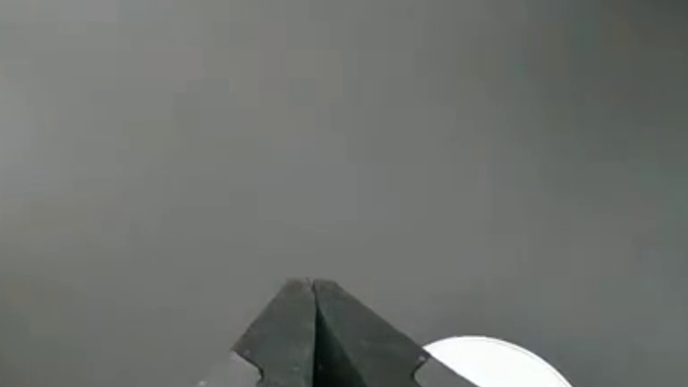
1. The point at (518, 150) or the point at (290, 341): which one is farther away from the camera?
point at (518, 150)
2. Tell which is farther away: the point at (338, 306) or the point at (312, 185).
point at (312, 185)
3. What's the distance from my viewpoint to the point at (70, 327) in millimetres?
336
